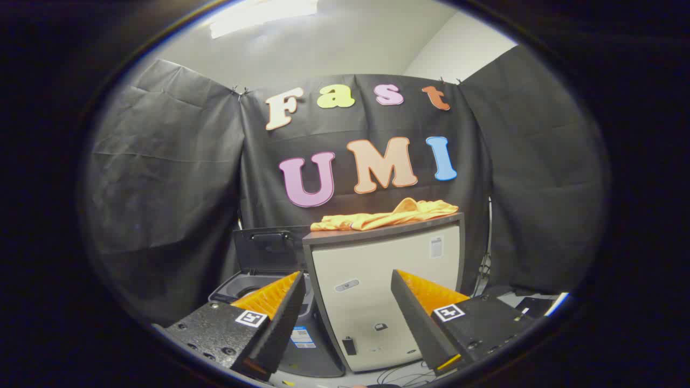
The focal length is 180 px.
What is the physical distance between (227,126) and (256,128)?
0.589ft

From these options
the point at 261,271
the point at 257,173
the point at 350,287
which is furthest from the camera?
the point at 257,173

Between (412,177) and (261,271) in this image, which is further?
(412,177)

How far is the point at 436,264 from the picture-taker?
0.345 m

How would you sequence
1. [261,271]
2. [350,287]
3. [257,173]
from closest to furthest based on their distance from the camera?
1. [350,287]
2. [261,271]
3. [257,173]

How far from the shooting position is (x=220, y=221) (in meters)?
0.661

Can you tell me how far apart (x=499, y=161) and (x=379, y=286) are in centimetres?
112.9

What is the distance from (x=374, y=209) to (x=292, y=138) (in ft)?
2.039

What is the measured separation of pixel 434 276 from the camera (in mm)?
345

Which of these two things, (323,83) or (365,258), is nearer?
(365,258)

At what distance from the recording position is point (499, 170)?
2.685 ft

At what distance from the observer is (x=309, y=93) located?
869 mm

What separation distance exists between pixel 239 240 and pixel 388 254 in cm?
59.9

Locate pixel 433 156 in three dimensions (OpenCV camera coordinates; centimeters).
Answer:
(47.6, -29.7, 90.8)

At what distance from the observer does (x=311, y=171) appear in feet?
2.898

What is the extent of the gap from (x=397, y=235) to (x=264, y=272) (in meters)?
0.579

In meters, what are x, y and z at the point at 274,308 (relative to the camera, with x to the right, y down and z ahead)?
(-0.045, 0.072, 0.078)

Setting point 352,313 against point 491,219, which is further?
point 491,219

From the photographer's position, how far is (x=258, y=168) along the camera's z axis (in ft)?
2.658

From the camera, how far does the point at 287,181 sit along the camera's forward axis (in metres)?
0.874

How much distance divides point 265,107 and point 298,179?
0.577 meters

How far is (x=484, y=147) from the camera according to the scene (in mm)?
907

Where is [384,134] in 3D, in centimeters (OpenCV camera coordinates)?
(19.0, -42.3, 90.3)
